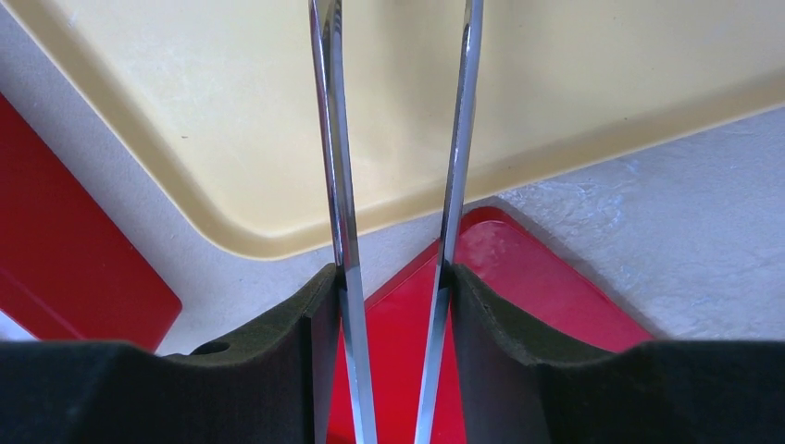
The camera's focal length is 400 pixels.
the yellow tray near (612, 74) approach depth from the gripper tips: 6.3 cm
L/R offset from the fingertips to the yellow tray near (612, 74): right 8.5 cm
